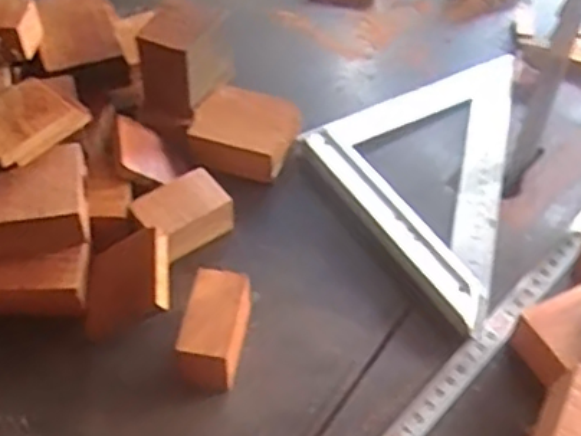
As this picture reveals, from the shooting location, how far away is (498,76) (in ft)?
2.017

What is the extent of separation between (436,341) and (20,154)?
26.0 centimetres

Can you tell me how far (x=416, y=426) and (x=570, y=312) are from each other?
0.341 ft

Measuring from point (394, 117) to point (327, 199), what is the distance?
95 mm

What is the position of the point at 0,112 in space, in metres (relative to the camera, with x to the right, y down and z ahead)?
(-0.170, -0.062, 0.464)

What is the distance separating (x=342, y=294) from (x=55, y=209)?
17.5 centimetres

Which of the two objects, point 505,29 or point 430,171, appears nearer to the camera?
point 430,171

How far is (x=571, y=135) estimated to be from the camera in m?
0.572

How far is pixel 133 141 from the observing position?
1.685 ft

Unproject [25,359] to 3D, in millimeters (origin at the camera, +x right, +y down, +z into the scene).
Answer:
(-152, 80, 446)

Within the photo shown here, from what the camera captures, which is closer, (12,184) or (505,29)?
(12,184)

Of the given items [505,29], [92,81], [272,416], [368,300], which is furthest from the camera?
[505,29]

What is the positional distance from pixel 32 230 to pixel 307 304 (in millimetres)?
165

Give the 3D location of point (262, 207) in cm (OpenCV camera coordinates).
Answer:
(-1.9, -0.7, 53.0)

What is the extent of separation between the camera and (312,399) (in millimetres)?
432

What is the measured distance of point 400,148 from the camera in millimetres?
558

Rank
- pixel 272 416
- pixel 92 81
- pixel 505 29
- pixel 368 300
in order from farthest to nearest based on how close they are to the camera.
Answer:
pixel 505 29 → pixel 92 81 → pixel 368 300 → pixel 272 416

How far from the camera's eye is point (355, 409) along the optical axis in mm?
430

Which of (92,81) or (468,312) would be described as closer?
(468,312)

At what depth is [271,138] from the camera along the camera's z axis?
52.5 centimetres

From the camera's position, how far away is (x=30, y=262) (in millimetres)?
451

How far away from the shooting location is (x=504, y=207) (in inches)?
20.69

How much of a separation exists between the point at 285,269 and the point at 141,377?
0.113 m
